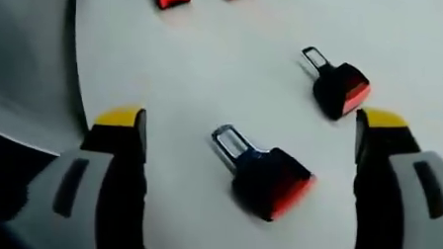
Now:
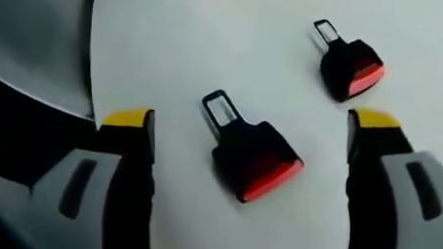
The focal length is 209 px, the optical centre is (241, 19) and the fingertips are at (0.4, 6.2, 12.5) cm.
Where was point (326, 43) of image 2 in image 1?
[316, 69]
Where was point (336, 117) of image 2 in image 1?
[333, 134]
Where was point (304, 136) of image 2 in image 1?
[309, 156]
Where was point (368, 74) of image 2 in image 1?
[358, 93]
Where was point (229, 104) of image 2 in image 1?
[238, 136]
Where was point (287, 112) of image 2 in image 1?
[290, 135]
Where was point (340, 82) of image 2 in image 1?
[334, 103]
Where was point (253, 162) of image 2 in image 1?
[274, 185]
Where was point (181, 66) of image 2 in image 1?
[181, 102]
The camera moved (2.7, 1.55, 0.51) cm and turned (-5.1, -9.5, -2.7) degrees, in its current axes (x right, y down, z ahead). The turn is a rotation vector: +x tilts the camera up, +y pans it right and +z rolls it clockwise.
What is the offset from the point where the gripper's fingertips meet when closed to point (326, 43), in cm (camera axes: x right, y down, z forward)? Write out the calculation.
In image 1: (316, 69)
Lens distortion: small
With the camera's turn undone = (316, 69) rotated by (5.1, 9.5, 2.7) degrees = (354, 57)
Disparity in x = 354 − 326 = 28 px
Pixels from centre = 354 − 241 = 113 px
Depth = (focal length × move right − pixels from centre × move ahead) / disparity = (209 × 2.7 − 113 × 0.51) / 28 = (564.3 − 57.63) / 28 = 506.67 / 28 = 18.1 cm
Right of the camera ≈ 7.8 cm
Down from the camera ≈ 2.2 cm
Offset = (right, down, depth) − fingertips = (7.8, 2.2, 18.1) − (0.4, 6.2, 12.5) = (7.4, -4.0, 5.6) cm
Between the fingers? no
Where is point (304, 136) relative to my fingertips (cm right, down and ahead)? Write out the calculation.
In image 1: (309, 156)
Lens distortion: too large to triangulate
Estimated depth ≈ 14.0 cm
Right of the camera ≈ 4.9 cm
Down from the camera ≈ 9.2 cm
Offset = (right, down, depth) − fingertips = (4.9, 9.2, 14.0) − (0.4, 6.2, 12.5) = (4.5, 3.0, 1.5) cm
Between the fingers? no
